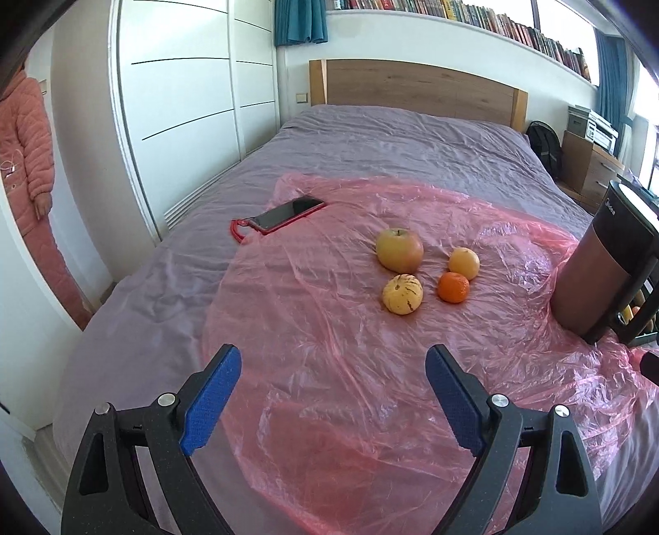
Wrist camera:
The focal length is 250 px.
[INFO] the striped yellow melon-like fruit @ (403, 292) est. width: 5 centimeters
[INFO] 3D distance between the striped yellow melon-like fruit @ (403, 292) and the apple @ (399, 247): 8 centimeters
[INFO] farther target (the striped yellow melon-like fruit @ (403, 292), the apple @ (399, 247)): The apple
